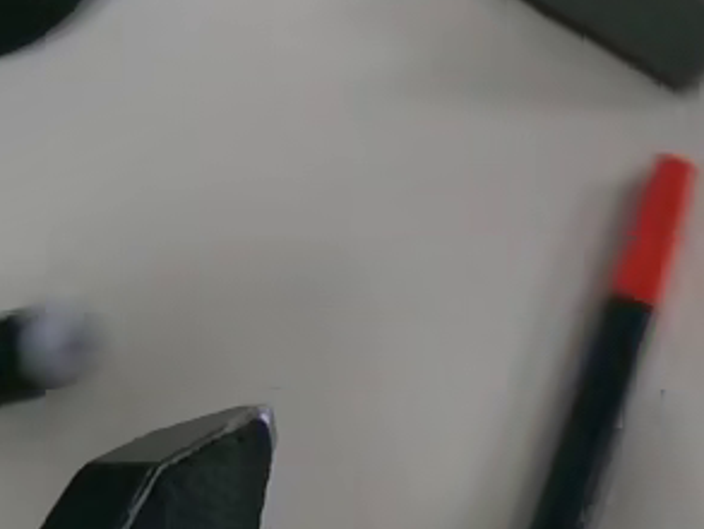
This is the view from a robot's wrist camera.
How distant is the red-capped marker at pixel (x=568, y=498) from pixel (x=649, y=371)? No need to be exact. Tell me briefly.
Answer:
Estimated: 3 centimeters.
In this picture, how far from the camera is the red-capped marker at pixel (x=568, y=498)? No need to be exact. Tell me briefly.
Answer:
15 centimeters.
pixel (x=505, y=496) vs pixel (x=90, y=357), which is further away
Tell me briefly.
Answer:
Farther: pixel (x=90, y=357)
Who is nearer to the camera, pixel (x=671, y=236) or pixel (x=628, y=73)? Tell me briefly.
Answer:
Pixel (x=671, y=236) is closer.
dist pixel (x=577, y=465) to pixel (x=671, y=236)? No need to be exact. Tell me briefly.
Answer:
My estimate is 5 centimeters.
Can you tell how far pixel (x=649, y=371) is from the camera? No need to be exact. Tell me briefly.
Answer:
Looks like 16 centimeters.
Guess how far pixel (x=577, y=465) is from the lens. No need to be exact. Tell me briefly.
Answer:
Close to 15 centimeters.
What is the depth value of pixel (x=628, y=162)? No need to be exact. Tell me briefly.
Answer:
19 centimeters or so.
